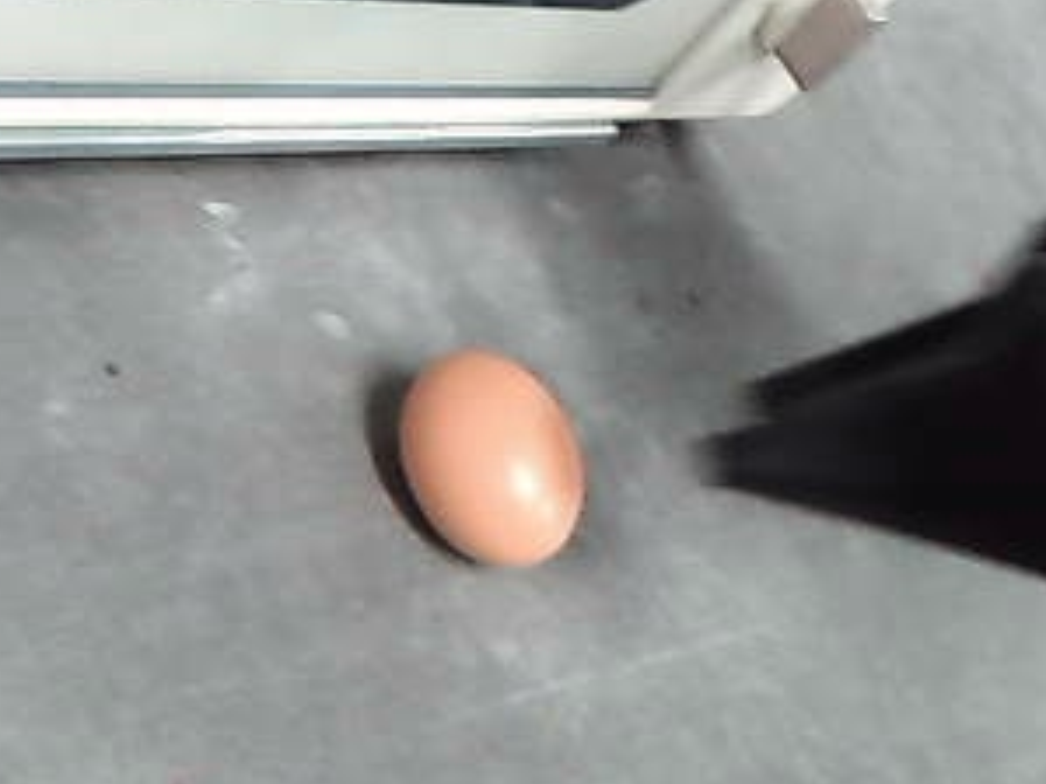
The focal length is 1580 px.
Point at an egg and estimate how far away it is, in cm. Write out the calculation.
Position in the image: (484, 435)
Edge pixels: (491, 351), (491, 561)
Size in the image = 561 - 351 = 210 px
Physical size ≈ 5.9 cm
Distance from the camera = focal length · physical size / size in the image = 1580 · 5.9 / 210 = 44.4 cm
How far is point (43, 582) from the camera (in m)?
0.361
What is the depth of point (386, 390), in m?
0.440
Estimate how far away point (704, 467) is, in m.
0.486
